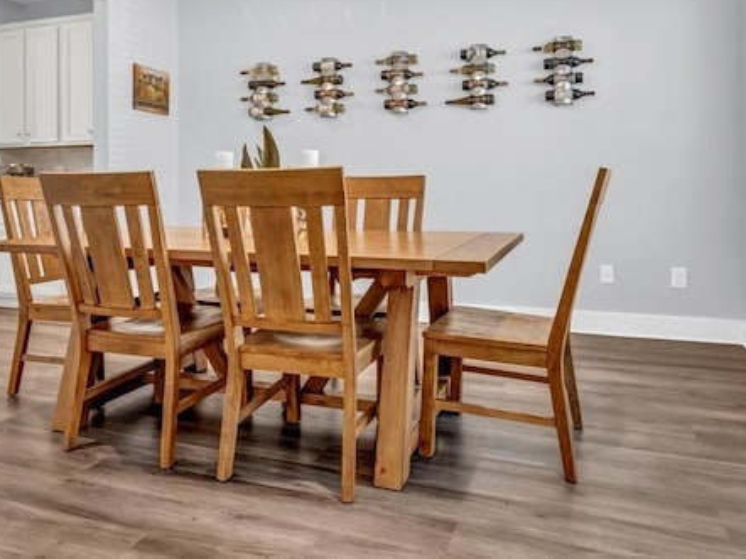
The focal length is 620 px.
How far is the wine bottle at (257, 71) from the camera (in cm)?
464.1
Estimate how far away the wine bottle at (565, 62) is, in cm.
391.6
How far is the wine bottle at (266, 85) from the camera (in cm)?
464.5
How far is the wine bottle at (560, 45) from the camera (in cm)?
390.4
